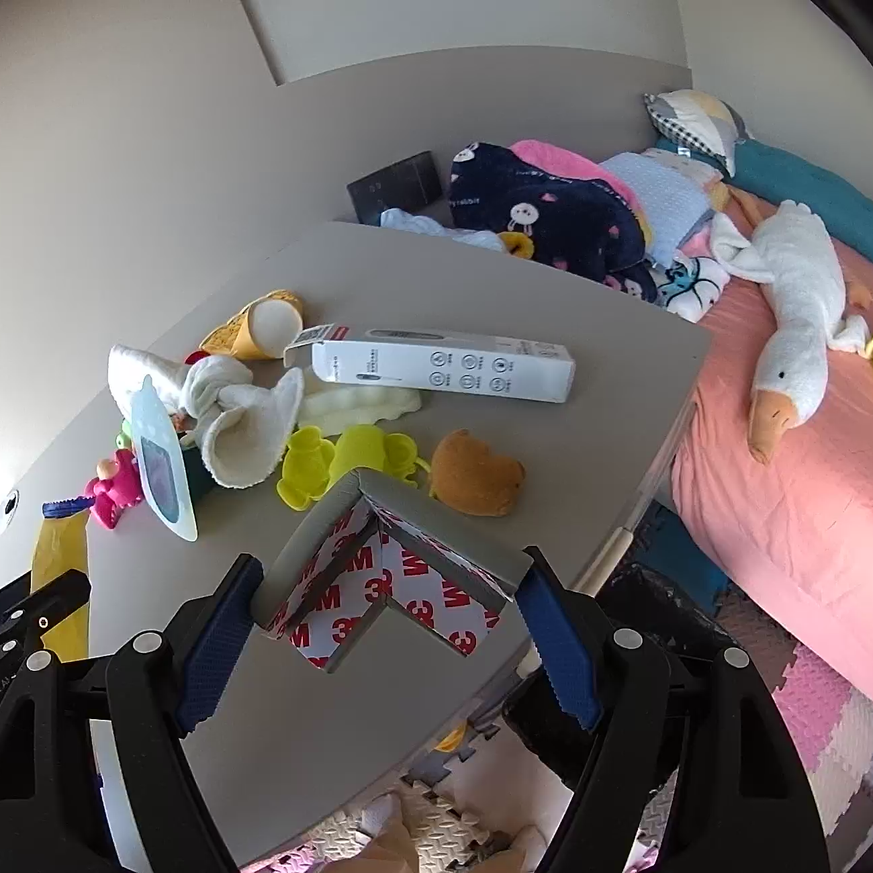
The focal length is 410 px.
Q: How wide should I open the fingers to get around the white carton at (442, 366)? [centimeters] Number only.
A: 3.3
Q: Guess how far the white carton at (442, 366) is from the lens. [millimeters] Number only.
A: 221
